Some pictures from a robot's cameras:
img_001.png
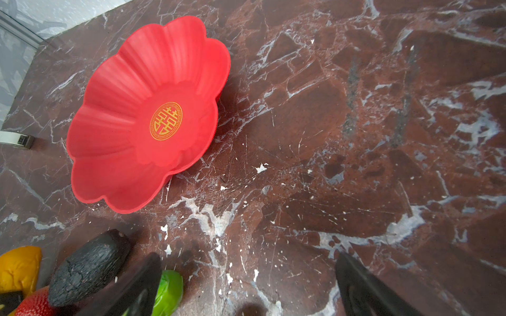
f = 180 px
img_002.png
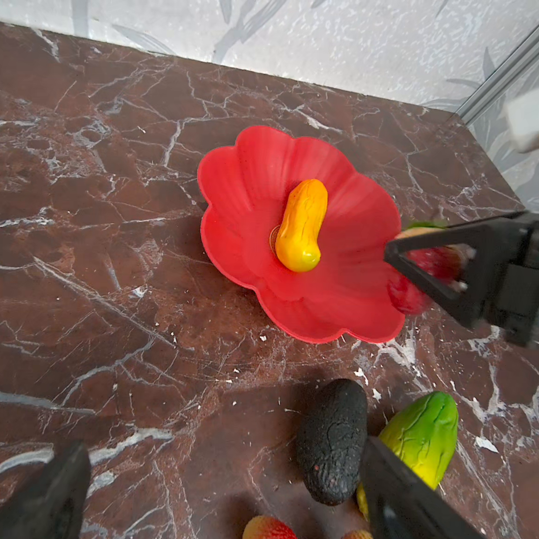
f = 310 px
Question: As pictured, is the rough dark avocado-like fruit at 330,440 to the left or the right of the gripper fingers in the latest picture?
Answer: right

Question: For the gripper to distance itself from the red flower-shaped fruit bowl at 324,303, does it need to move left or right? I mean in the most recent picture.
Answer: left

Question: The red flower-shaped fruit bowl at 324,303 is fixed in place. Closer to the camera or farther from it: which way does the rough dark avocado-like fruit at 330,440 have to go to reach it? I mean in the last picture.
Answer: farther

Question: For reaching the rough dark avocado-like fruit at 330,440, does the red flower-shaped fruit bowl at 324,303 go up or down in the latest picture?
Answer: down

